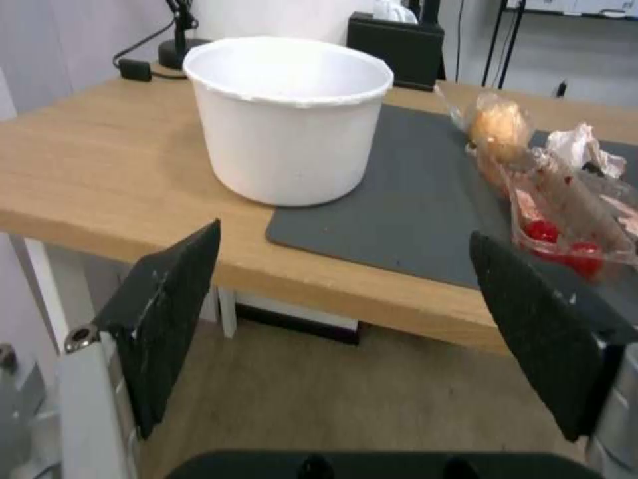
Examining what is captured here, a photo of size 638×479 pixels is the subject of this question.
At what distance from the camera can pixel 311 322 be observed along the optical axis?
4.084 ft

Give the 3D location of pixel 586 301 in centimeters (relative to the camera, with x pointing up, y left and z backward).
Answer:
(-1.2, -7.0, -8.3)

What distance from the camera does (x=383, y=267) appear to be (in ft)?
0.96

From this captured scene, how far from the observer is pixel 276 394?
1.08 m

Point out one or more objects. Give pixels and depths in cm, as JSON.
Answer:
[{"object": "bowl", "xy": [292, 133], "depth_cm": 30.2}]

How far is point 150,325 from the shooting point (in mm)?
81

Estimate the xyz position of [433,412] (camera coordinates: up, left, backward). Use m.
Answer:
(-0.430, -0.392, -1.081)

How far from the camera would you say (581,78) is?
256.5 cm

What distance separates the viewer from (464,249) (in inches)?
12.54

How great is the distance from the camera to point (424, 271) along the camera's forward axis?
11.55 inches

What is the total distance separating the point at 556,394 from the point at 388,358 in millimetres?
1177

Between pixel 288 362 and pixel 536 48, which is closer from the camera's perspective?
pixel 288 362

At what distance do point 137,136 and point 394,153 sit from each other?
362 millimetres

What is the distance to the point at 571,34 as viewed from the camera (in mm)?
2461

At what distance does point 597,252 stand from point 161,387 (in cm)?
34.9

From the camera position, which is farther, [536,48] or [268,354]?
[536,48]

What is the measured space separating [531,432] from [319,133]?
117.0cm

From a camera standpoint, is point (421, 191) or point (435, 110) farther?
point (435, 110)
